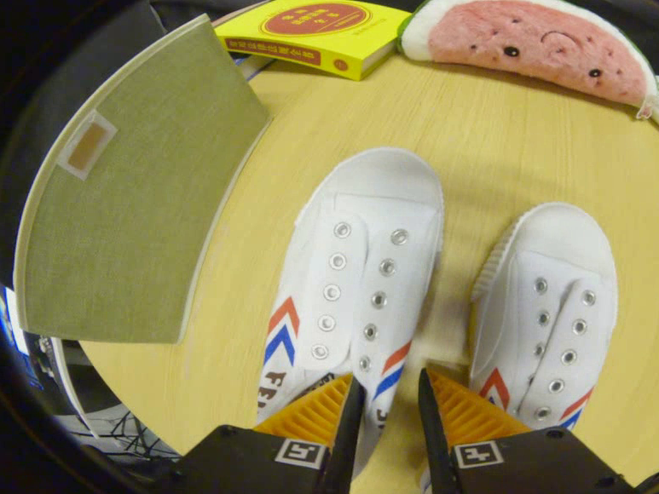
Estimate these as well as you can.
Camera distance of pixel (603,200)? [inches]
5.3 inches

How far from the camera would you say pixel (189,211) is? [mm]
207 millimeters

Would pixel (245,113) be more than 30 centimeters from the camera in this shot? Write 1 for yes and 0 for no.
0

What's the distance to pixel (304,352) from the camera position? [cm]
14.3 centimeters

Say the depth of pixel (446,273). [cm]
16.5 centimeters

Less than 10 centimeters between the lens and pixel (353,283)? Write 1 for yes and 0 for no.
0

